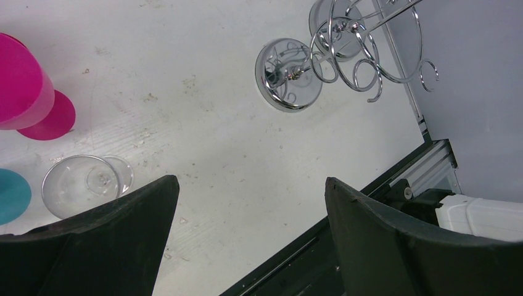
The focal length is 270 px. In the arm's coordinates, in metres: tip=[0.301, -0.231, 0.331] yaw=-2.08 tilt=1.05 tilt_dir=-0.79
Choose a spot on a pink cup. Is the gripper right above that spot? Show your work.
Pink cup: pixel (41, 115)
Spot straight below the gripper: (172, 178)
Gap right in the image ~ -0.148 m
Gap up in the image ~ 0.063 m
Image right, in the arm's axes = (cos(yaw), sin(yaw)) = (cos(-2.08), sin(-2.08)) = (-0.487, -0.873)
Image up, in the arm's axes = (-sin(yaw), cos(yaw)) = (0.873, -0.487)
Move = gap right * image right + gap up * image up = -0.148 * (-0.487, -0.873) + 0.063 * (0.873, -0.487) = (0.127, 0.099) m
Goal = tip + move = (0.301, -0.231) + (0.127, 0.099) = (0.428, -0.132) m
Distance to move = sqrt(0.127**2 + 0.099**2) = 0.161 m
Lined up (within 0.02 m)? 0.161 >= 0.02, so no
